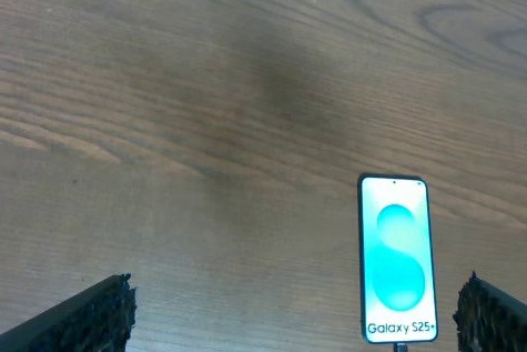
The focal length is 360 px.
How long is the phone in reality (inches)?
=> Maybe 6.2 in.
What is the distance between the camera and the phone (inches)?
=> Looks like 13.5 in.
